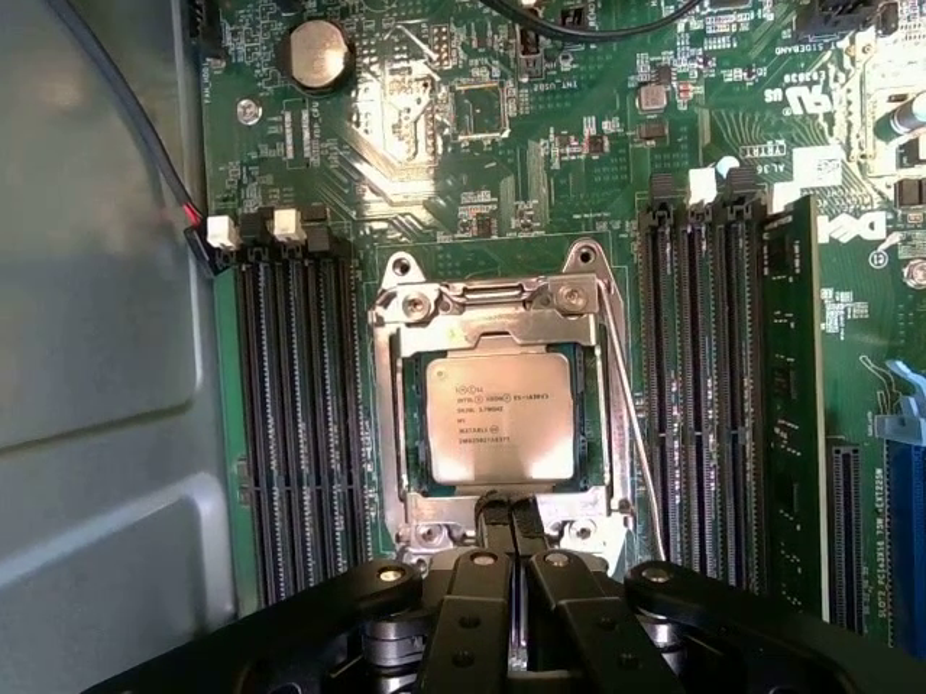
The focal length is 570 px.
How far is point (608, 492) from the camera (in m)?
0.168
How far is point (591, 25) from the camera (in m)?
0.167
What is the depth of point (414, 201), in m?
0.175
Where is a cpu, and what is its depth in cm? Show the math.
Pixel: (499, 417)
Endpoints: (427, 421), (572, 414)
Size in pixels = √((572 − 427)² + (421 − 414)²) = 145 px
Real size ≈ 4.2 cm
Distance = focal length × real size / size in pixels = 570 × 4.2 / 145 = 16.5 cm
